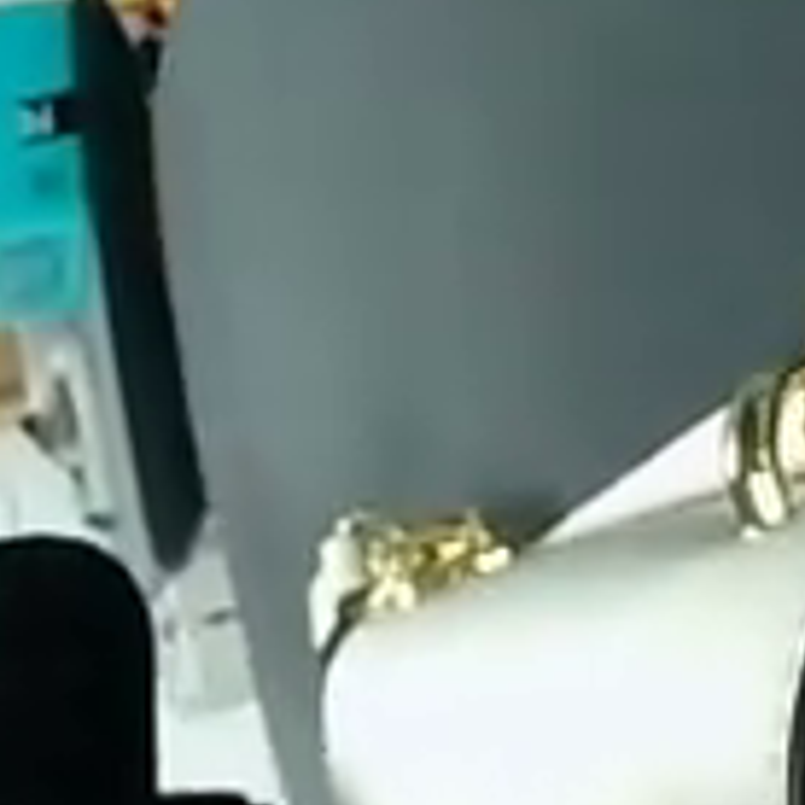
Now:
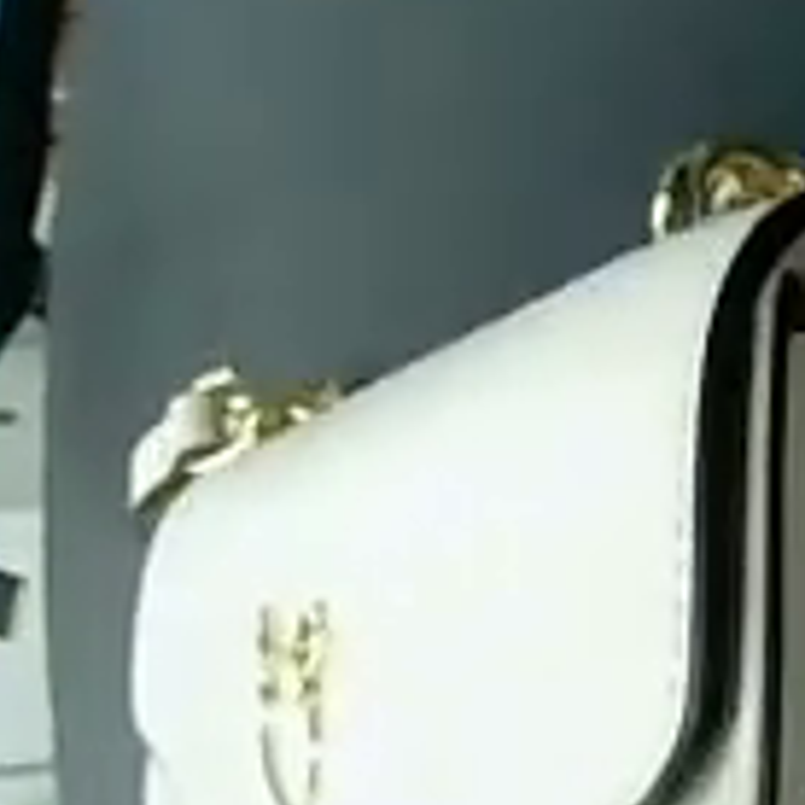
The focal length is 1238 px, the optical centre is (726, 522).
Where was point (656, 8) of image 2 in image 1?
[648, 14]
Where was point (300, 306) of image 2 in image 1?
[424, 422]
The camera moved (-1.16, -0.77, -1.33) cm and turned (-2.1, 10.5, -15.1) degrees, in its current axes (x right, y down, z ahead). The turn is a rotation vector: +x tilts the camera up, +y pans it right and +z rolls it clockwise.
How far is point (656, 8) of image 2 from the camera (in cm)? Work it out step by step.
Match in image 1: (648, 14)
Lens distortion: too large to triangulate
Estimated depth: about 19.5 cm
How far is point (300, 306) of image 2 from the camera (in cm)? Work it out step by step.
Match in image 1: (424, 422)
Lens distortion: too large to triangulate
Estimated depth: about 31.7 cm
